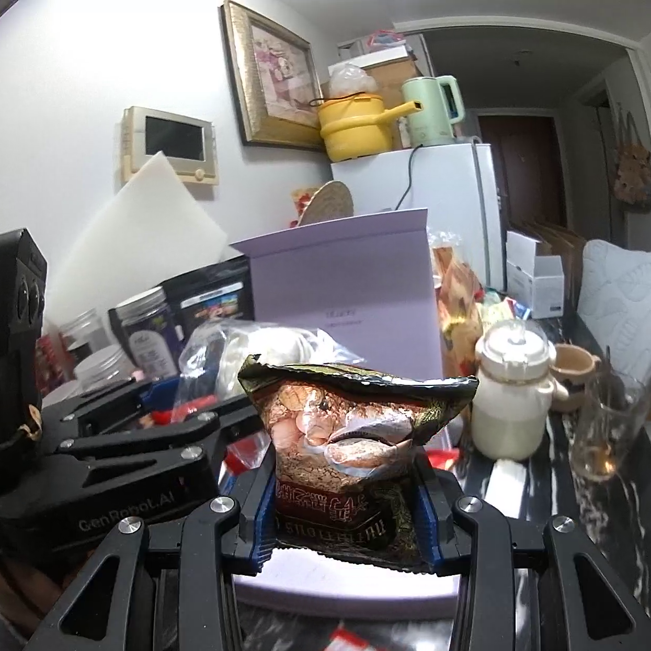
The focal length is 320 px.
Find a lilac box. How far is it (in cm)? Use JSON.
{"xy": [351, 277], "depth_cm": 37.0}
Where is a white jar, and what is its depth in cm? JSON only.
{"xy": [516, 386], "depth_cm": 29.7}
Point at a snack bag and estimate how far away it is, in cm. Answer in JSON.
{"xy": [348, 430], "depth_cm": 8.9}
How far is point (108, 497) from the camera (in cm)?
6.7
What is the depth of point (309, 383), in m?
0.100
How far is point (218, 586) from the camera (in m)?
0.048
